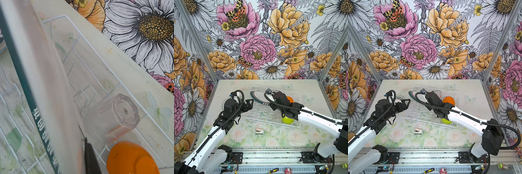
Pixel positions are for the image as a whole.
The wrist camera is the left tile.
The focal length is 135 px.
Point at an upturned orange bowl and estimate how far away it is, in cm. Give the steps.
Pixel: (134, 163)
Edges: (106, 164), (156, 164)
Apparent size = 156 − 106 = 50 px
True size ≈ 9.7 cm
Distance from the camera = focal length × true size ÷ apparent size = 135 × 9.7 ÷ 50 = 26.2 cm
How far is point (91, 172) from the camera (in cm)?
6.7
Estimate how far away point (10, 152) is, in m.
0.266
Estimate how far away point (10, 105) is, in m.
0.304
